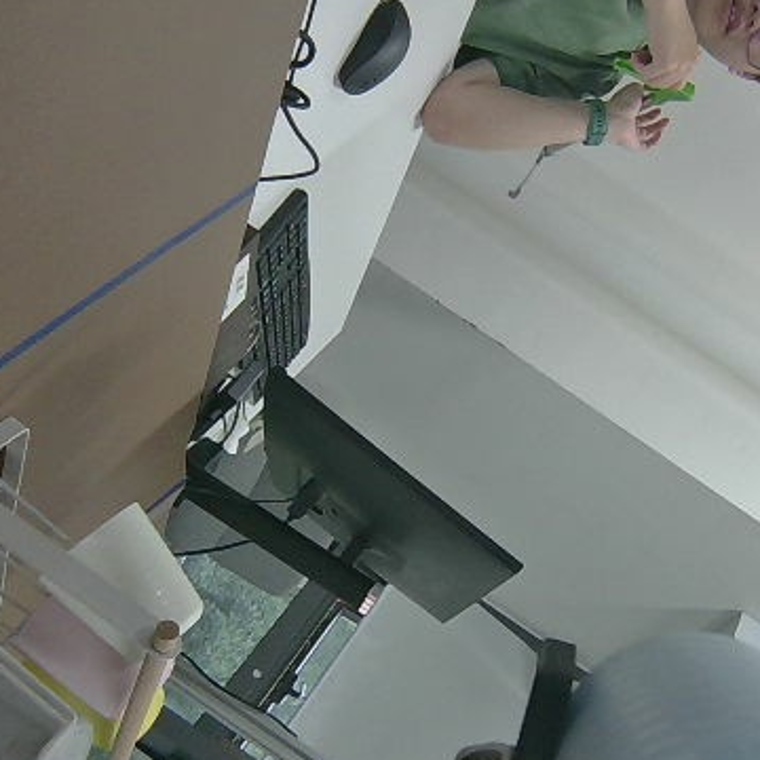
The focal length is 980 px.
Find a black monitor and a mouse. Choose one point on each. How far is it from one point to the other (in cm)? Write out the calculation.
Black monitor: pixel (404, 537), depth ~ 109.2 cm
Mouse: pixel (381, 47), depth ~ 102.5 cm
Difference in the image plane ~ 51.9 cm
Depth difference = 109.2 - 102.5 = 6.7 cm
Distance = sqrt(difference in the image plane**2 + depth difference**2) = sqrt(51.9**2 + 6.7**2) = 52.3 cm
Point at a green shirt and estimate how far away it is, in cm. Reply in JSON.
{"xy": [558, 9], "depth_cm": 134.7}
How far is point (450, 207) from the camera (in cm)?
259.9
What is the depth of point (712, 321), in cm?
248.3
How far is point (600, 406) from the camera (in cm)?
238.5
